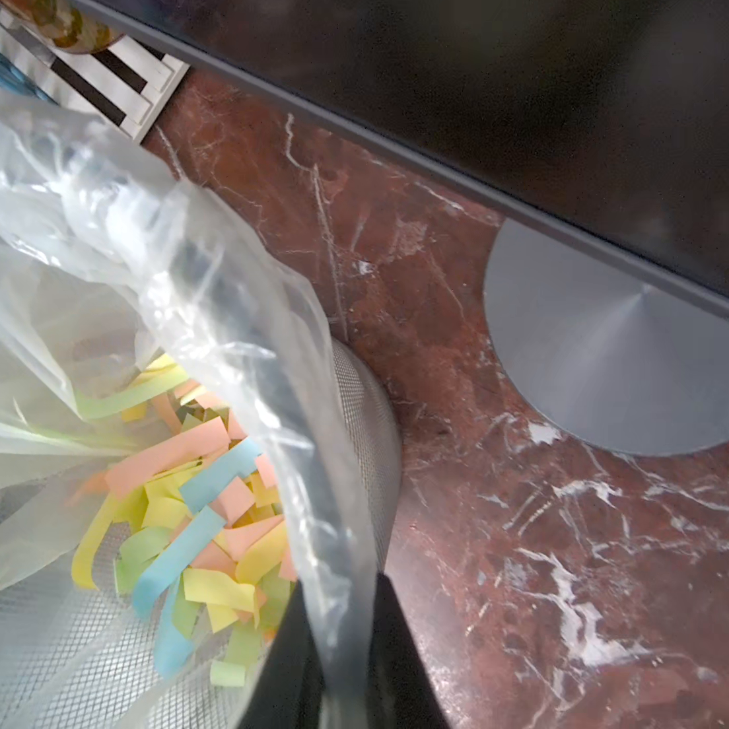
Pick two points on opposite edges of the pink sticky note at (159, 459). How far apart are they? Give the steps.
Real size ≈ 8.2 cm
Endpoints: (108, 486), (225, 427)
Apparent size = √((225 - 108)² + (486 - 427)²) = 131 px
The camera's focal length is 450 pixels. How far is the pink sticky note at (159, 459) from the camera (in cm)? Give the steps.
Depth = focal length · real size / apparent size = 450 · 8.2 / 131 = 28.2 cm
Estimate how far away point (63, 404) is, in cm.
23.5
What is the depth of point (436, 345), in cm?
33.7
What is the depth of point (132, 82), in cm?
39.6
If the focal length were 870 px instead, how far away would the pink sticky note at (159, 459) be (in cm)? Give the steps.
Depth = focal length · real size / apparent size = 870 · 8.2 / 131 = 54.5 cm
